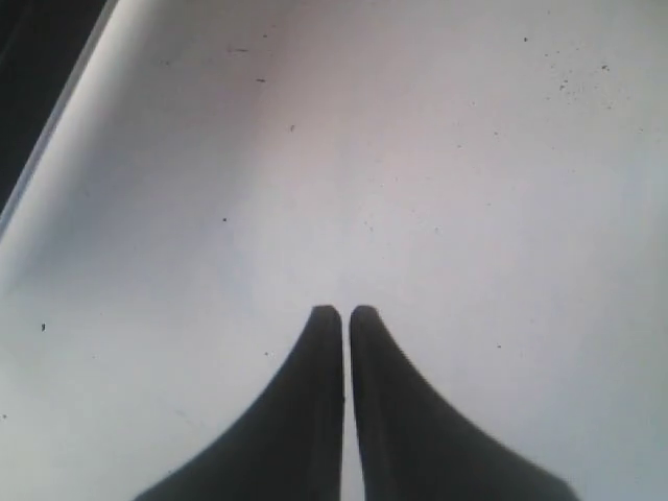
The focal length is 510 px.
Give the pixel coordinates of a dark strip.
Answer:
(31, 84)

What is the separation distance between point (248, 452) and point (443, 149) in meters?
0.21

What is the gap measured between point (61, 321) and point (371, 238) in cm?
15.9

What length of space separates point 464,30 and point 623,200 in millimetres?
121

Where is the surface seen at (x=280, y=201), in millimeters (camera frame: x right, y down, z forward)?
(-27, -14, 261)

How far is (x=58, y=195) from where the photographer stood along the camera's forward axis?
28.2 cm

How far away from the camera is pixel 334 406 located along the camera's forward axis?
3.41 inches

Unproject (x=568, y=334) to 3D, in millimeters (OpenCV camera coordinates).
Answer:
(98, 44, 216)

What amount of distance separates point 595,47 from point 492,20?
0.05m

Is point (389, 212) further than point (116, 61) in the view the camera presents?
No

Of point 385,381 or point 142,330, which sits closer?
point 385,381

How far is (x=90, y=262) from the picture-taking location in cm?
26.5

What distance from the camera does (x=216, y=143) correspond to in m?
0.28

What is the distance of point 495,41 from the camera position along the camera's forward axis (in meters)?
0.28

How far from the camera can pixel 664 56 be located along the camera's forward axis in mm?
254

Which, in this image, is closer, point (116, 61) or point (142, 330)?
point (142, 330)

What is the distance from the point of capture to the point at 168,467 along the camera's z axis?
0.22 metres

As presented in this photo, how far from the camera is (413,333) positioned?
0.743 ft
